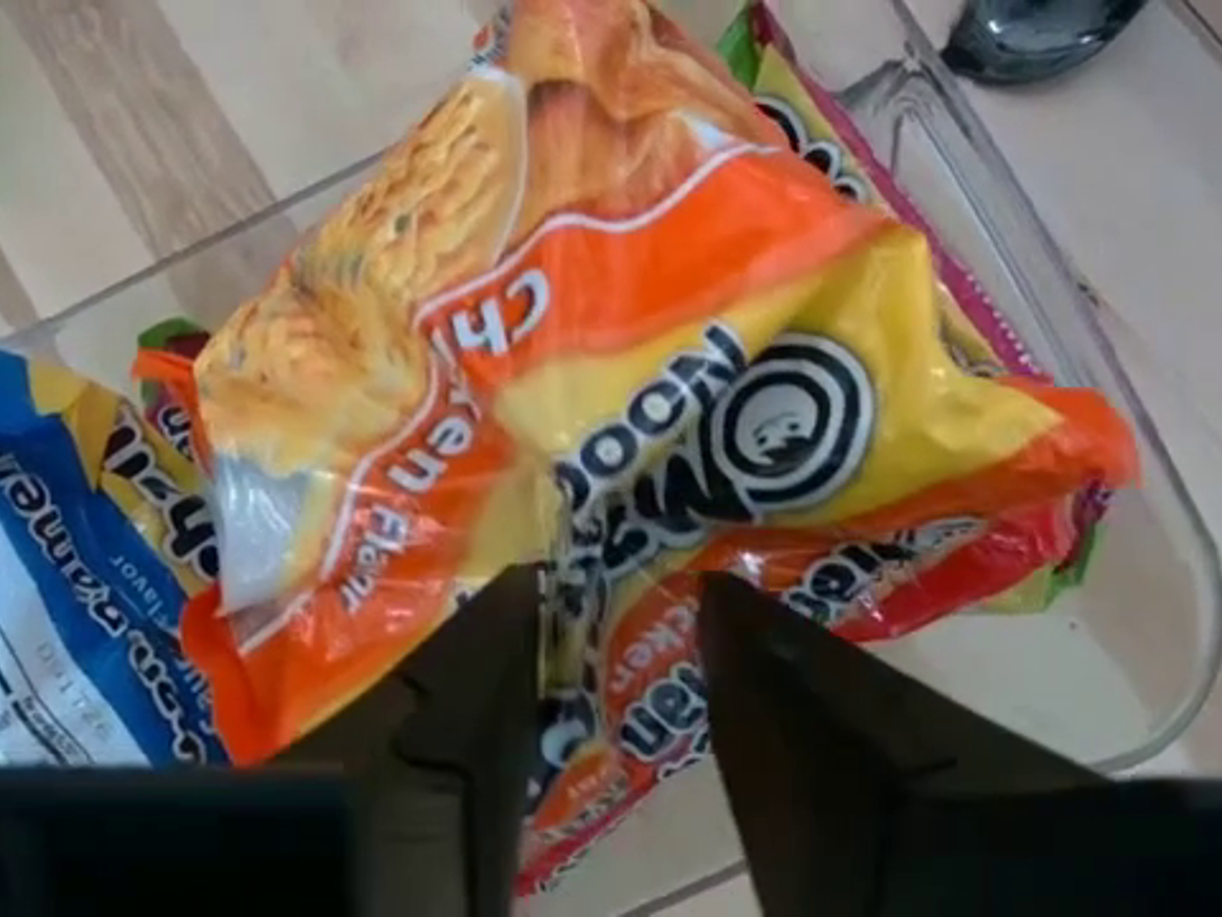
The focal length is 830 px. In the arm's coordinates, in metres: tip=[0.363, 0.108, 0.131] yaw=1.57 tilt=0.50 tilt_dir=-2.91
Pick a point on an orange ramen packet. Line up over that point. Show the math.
Orange ramen packet: at (591, 332)
Spot straight below the gripper: (627, 604)
Gap right in the picture ≈ -0.004 m
Gap up in the picture ≈ 0.036 m
Picture right, in the arm's axes = (cos(yaw), sin(yaw)) = (cos(1.57), sin(1.57)) = (0.001, 1.000)
Picture up, in the arm's axes = (-sin(yaw), cos(yaw)) = (-1.000, 0.001)
Move = gap right · picture right + gap up · picture up = -0.004 · (0.001, 1.000) + 0.036 · (-1.000, 0.001) = (-0.036, -0.004) m
New position = tip + move = (0.363, 0.108) + (-0.036, -0.004) = (0.327, 0.104) m
Distance to move = √((-0.036)² + (-0.004)²) = 0.036 m
Lined up before moving (within 0.02 m)? 0.036 ≥ 0.02, so no
